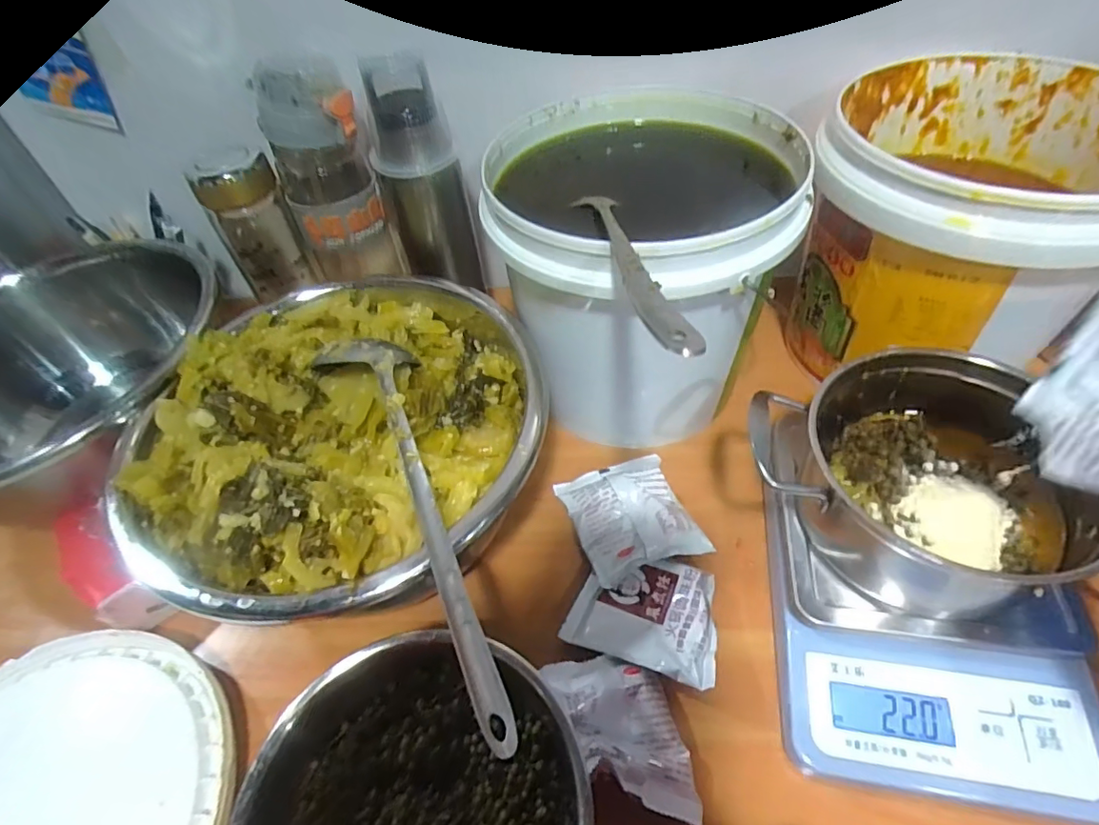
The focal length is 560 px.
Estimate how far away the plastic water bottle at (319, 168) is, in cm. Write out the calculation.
Opposite edges: (286, 54), (359, 278)
Actual span ≈ 20.0 cm
Apparent span = sqrt((359 - 286)^2 + (278 - 54)^2) = 236 px
Distance = focal length * actual span / apparent span = 560 * 20.0 / 236 = 47.5 cm
